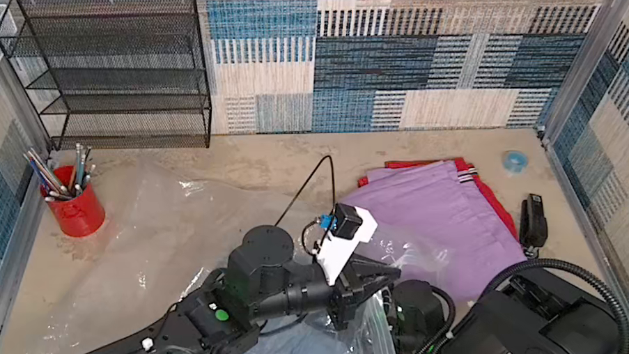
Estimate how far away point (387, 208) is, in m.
1.038
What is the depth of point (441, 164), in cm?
109.5
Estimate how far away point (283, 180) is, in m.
1.155
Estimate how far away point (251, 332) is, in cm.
58.4
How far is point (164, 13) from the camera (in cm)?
101.8
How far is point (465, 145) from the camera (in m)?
1.223
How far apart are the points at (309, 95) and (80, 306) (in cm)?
64.7
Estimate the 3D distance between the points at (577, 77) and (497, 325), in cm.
78.1
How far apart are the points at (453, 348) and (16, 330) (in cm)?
75.4
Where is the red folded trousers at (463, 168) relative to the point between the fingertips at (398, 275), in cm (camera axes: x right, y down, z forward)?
23.2, -15.5, 42.2
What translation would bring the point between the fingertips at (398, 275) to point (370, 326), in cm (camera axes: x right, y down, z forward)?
-3.3, 7.0, 1.9
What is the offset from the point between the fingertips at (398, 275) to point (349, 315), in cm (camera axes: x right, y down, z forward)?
-7.1, 3.8, -5.6
